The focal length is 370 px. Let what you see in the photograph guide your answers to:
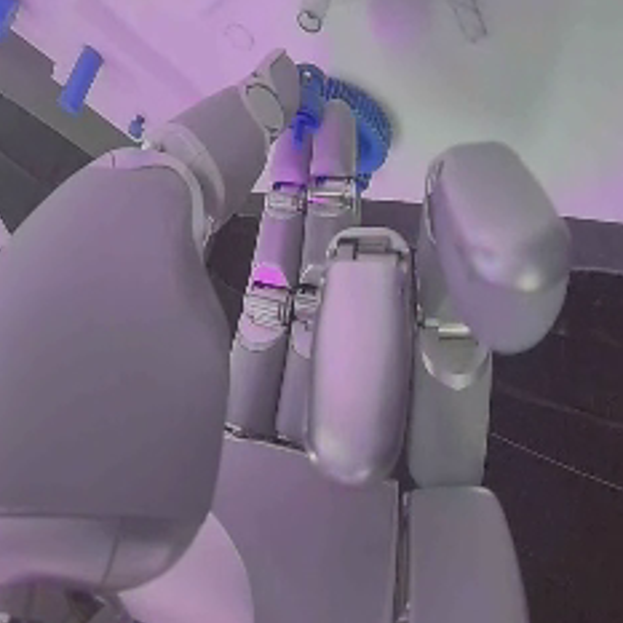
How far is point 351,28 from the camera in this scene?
0.12m

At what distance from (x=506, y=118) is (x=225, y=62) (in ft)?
0.44

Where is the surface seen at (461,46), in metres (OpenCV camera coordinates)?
(0.057, -0.070, 0.111)

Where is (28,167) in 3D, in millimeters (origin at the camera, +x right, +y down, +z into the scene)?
(-917, -359, 896)

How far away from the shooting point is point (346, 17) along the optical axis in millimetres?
118

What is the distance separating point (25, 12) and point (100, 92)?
0.282 ft

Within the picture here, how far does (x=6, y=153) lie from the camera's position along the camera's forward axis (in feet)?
2.76

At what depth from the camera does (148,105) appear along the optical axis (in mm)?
235

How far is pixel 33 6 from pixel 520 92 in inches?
12.03

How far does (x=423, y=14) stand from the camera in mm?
106

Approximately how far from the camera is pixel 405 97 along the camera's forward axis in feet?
0.48

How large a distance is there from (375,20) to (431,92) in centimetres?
3.5

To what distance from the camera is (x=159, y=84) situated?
206 millimetres

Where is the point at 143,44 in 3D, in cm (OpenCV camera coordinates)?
(-9.5, -12.6, 17.2)

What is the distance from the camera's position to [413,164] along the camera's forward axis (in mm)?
183

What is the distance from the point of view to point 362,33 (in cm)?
12.3
